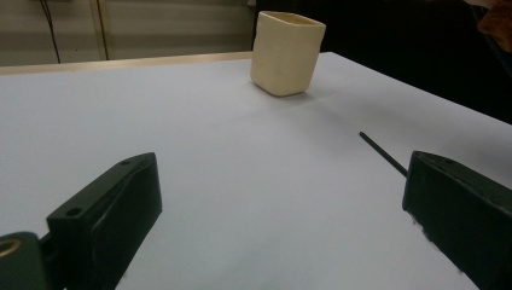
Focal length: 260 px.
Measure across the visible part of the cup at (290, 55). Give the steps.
Actual size ~ 9.7 cm
Opposite edges: (254, 48), (316, 61)
Apparent size = sqrt((316 - 254)**2 + (61 - 48)**2) = 63 px
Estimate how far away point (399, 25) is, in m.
0.90
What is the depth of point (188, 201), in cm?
21.5
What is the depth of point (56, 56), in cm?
119.2
